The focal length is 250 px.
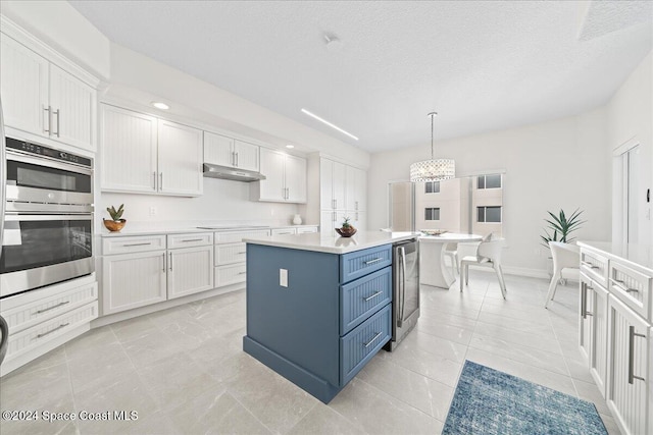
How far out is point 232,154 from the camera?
3682mm

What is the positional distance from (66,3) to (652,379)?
404cm

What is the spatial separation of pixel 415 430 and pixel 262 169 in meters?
3.77

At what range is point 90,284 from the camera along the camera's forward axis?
7.20ft

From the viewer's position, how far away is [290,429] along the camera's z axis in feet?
4.14

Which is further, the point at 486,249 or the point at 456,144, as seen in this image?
the point at 456,144

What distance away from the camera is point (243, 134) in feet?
12.4

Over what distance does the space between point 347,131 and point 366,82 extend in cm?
180

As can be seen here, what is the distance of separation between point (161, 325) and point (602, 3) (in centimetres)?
437

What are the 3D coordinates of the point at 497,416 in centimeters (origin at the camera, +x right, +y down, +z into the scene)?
(92, 107, 134)

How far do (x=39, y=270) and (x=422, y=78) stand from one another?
3.90 metres

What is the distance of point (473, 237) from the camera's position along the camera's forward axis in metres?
3.37

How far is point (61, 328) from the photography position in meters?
1.94

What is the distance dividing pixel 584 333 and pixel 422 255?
7.10 ft

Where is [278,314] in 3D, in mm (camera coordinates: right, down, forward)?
(-341, 682, 1740)

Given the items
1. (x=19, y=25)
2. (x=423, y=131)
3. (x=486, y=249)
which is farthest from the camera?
(x=423, y=131)

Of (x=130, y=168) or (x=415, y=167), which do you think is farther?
(x=415, y=167)

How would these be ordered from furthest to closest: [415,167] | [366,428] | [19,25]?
1. [415,167]
2. [19,25]
3. [366,428]

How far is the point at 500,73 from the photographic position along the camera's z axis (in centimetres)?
271

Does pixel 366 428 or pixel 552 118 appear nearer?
pixel 366 428

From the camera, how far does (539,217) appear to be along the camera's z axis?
432cm

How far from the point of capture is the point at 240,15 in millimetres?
1997

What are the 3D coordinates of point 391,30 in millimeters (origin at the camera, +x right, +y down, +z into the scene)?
(550, -1595, 2102)
